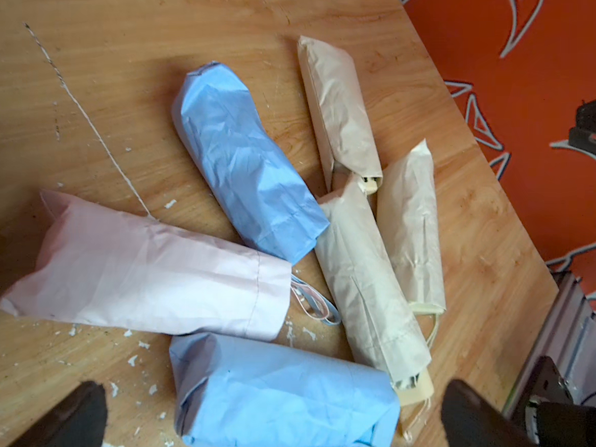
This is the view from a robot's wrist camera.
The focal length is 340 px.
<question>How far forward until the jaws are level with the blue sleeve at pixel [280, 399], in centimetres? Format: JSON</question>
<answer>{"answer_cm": 7.9}</answer>
